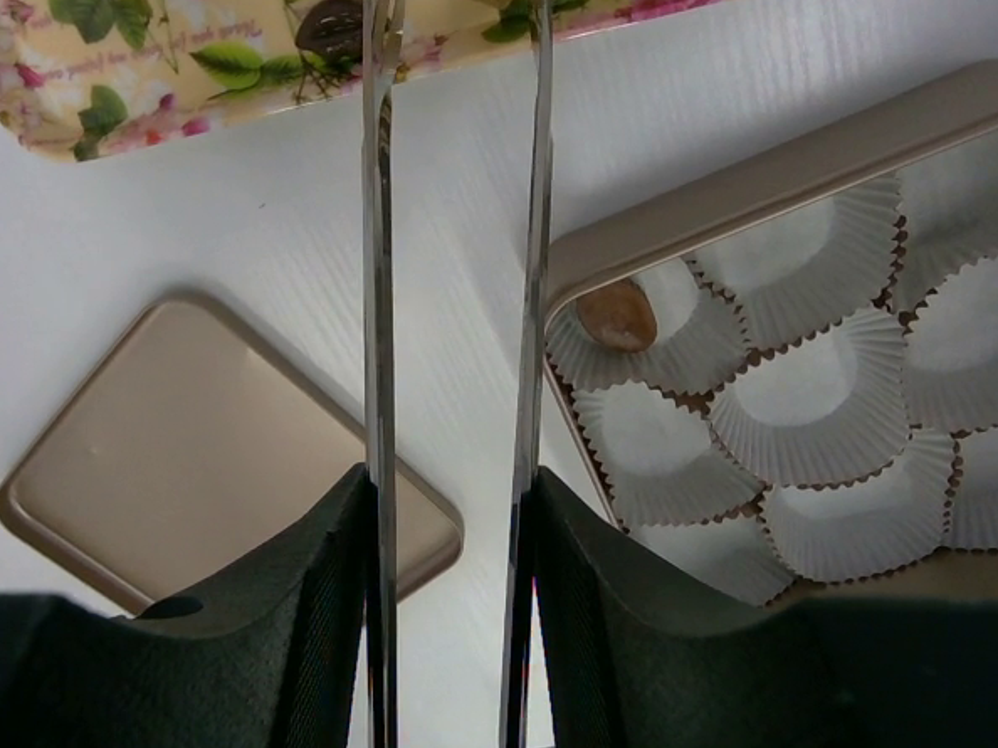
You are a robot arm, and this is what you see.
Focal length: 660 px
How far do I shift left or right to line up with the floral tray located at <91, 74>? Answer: 13.1 cm to the left.
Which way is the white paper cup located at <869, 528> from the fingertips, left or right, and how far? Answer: 18.2 cm to the right.
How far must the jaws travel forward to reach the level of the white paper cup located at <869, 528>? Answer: 5.8 cm.
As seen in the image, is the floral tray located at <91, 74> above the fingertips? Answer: Yes.
